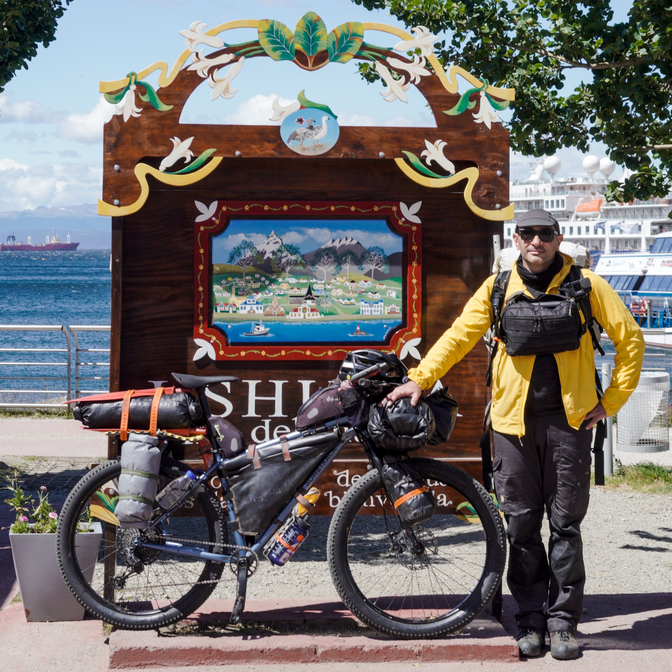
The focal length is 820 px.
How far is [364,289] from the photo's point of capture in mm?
5055

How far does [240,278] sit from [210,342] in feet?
1.42

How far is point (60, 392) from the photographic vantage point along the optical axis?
1162cm

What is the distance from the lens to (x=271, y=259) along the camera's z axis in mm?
5027

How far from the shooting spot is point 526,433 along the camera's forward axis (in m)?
3.85

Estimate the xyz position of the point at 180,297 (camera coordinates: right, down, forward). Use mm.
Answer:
(-936, -232, 4930)

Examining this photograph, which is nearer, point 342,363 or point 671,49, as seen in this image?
point 342,363

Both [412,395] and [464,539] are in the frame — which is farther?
[464,539]

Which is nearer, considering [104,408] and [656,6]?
[104,408]

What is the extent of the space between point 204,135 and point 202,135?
0.04 feet

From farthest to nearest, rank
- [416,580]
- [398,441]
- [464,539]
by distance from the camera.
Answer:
[464,539] > [416,580] > [398,441]

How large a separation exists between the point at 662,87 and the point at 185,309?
541cm

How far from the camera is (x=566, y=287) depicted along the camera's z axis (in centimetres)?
379

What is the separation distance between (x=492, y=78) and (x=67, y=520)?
7480 mm

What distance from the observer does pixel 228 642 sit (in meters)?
3.76

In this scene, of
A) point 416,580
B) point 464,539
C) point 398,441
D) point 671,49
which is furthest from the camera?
point 671,49

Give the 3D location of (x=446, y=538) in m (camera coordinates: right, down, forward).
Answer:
(0.74, 1.36, 5.48)

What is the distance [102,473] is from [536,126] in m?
6.90

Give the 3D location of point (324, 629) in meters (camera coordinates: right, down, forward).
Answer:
(-0.05, 1.42, 3.96)

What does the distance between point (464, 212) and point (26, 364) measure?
333 inches

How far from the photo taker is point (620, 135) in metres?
8.37

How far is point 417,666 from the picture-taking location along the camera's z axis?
3703mm

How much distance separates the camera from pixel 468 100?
4.77m
